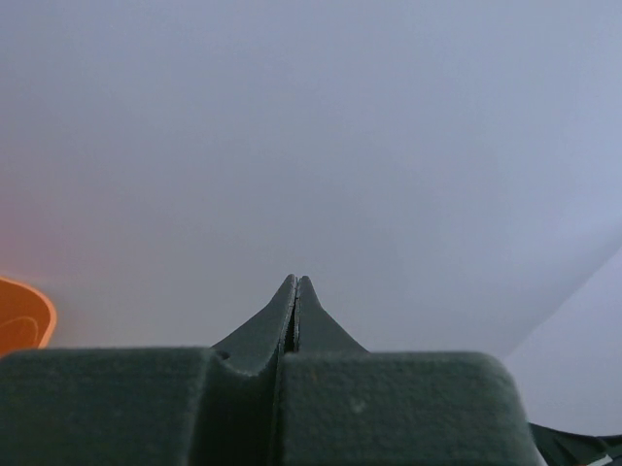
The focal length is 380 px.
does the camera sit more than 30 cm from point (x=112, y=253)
Yes.
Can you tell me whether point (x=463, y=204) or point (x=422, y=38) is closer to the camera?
That would be point (x=422, y=38).
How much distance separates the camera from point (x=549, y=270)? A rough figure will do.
I'd say 81 cm.
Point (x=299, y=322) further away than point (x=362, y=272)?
No.
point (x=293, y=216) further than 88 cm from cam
No.
